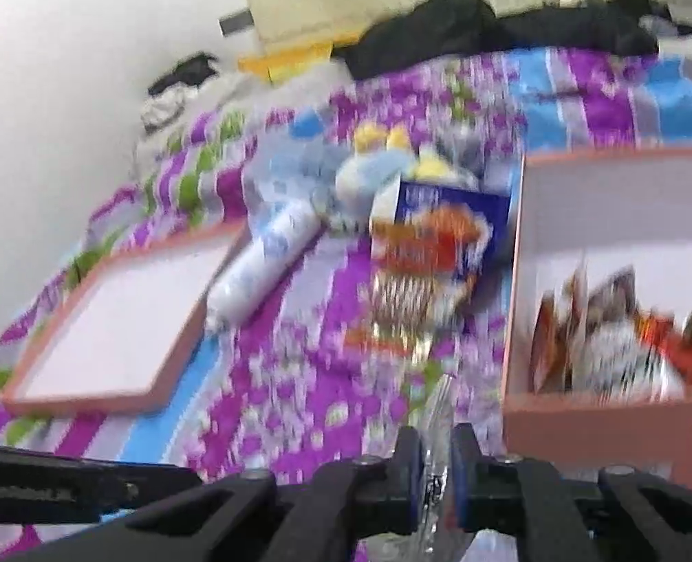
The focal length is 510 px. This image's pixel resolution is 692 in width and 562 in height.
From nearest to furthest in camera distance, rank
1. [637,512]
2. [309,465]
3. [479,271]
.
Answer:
[637,512] → [309,465] → [479,271]

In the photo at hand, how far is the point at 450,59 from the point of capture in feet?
2.989

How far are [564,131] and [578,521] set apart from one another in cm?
74.3

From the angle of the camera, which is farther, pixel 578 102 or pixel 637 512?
pixel 578 102

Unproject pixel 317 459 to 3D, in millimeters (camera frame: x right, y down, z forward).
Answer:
(-27, 146, 406)

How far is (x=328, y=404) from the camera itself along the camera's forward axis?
0.448m

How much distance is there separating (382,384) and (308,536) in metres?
0.374

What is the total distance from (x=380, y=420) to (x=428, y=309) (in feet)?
0.426

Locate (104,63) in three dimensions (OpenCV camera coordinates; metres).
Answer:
(-0.995, -0.870, 1.761)

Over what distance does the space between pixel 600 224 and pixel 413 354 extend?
0.250 m

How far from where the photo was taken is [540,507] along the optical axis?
0.235ft

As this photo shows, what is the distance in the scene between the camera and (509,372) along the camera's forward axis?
0.265m

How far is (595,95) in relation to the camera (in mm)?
683

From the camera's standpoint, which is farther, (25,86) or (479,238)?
(25,86)

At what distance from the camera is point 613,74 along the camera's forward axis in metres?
0.689

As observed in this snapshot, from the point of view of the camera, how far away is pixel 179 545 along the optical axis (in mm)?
63

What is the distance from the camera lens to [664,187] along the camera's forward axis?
453 millimetres

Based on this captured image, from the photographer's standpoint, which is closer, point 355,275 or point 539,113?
point 355,275

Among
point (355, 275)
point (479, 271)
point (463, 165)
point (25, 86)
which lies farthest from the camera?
point (25, 86)

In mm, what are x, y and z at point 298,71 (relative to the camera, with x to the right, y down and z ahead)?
(-180, -717, 1656)

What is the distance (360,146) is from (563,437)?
0.479 meters

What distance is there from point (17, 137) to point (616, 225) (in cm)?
169.3

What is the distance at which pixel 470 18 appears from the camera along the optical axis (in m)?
0.973
